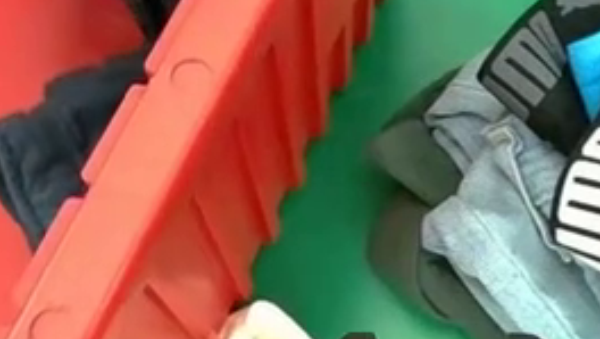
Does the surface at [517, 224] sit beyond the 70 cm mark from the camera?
No
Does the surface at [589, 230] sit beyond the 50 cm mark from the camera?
No
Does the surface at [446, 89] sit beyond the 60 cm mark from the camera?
No
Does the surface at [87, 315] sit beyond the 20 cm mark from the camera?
No
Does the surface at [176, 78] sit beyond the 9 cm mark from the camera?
Yes
